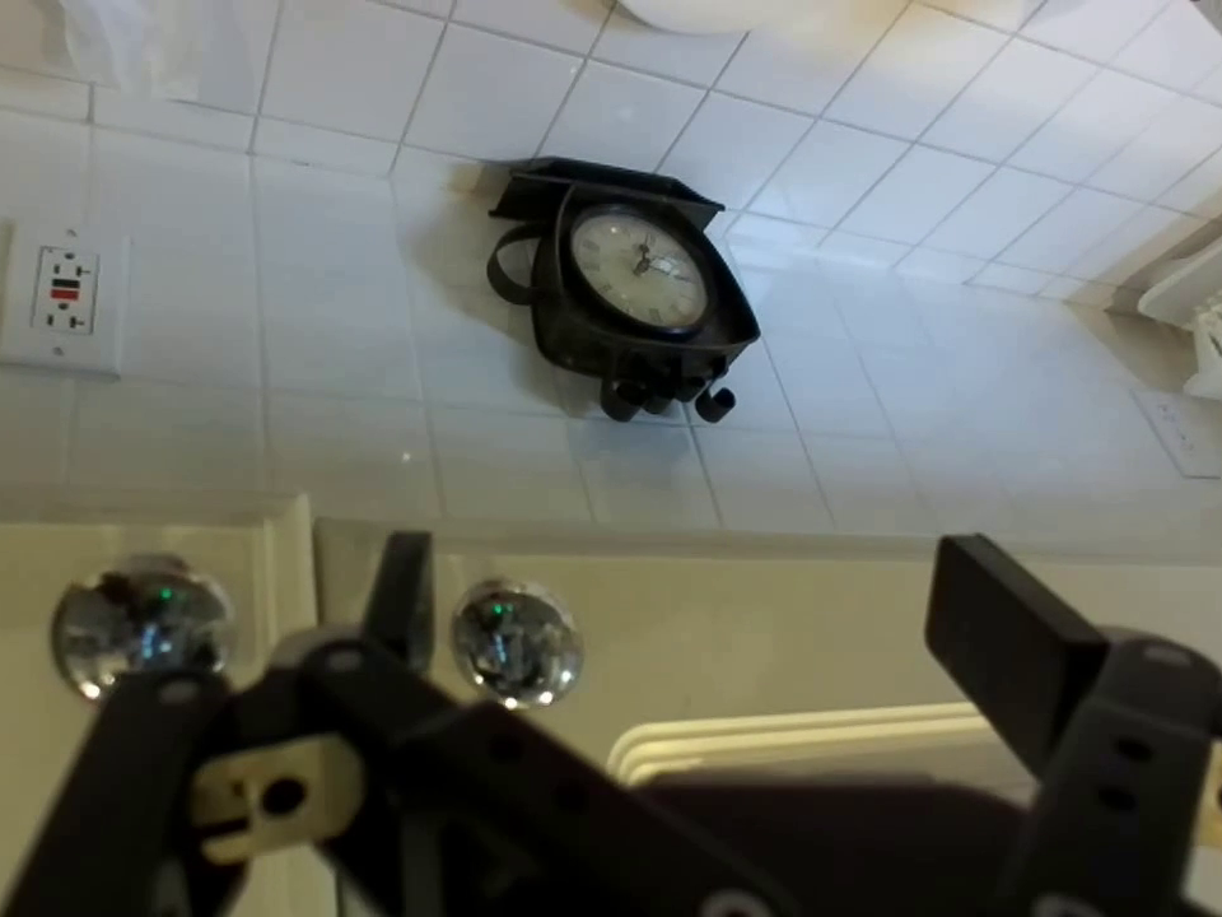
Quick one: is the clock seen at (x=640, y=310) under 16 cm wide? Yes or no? no
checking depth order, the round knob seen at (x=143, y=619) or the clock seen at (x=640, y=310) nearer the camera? The round knob is nearer.
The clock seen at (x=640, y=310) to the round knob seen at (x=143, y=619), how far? Around 581 mm, point to point.
